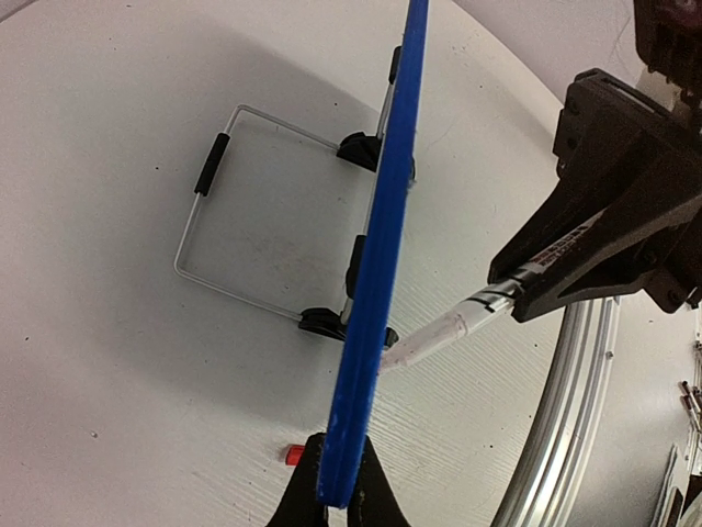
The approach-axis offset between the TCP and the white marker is 2.7 cm.
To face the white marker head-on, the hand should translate 4.2 cm to the right and 2.8 cm up.
